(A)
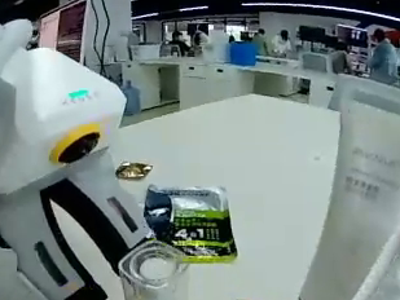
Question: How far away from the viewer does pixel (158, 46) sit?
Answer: 3746 mm or so.

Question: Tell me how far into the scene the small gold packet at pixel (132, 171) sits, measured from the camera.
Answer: Close to 472 mm.

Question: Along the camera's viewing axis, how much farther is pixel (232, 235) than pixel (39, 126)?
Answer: Around 220 mm deeper.

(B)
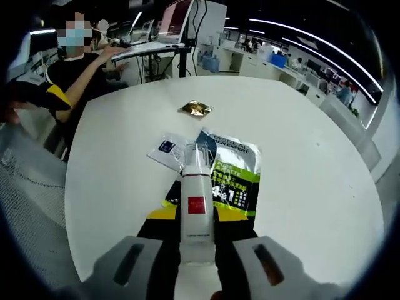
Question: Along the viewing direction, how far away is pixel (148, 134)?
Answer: 227 mm or so.

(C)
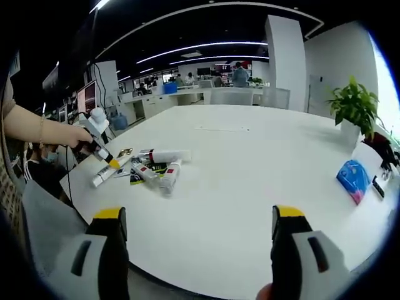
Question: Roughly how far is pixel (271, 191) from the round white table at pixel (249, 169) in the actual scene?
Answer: I'd say 92 mm.

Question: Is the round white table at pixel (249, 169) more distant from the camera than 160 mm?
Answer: yes

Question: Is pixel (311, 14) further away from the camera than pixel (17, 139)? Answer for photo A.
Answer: yes

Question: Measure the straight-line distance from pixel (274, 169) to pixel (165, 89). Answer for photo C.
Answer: About 2958 mm apart.

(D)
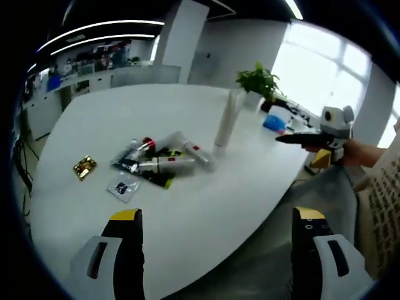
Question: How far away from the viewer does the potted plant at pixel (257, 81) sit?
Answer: It's roughly 868 mm from the lens.

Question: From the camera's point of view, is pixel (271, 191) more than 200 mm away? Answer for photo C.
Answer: yes

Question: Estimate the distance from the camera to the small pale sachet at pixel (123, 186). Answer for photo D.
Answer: It's 212 mm away.

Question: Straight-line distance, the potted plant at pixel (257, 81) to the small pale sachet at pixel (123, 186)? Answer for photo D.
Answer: Somewhere around 1041 mm.

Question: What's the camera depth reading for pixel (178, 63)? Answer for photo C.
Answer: 5130 mm from the camera.

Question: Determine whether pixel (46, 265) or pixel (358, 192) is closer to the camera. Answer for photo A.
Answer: Looks like pixel (46, 265).

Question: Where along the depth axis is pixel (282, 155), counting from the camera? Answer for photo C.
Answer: Around 368 mm.

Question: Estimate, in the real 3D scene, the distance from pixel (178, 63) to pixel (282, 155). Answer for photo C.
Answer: It's about 6362 mm.

